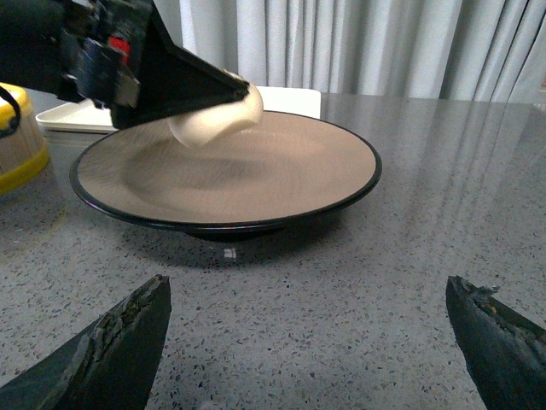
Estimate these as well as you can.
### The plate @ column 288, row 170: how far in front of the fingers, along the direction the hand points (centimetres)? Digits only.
19.7

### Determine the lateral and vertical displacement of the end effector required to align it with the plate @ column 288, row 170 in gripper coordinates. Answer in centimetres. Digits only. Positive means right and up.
0.5, -4.9

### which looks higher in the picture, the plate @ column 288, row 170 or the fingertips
the plate @ column 288, row 170

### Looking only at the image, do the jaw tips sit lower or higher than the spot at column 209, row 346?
higher

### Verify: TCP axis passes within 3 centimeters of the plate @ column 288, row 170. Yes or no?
no

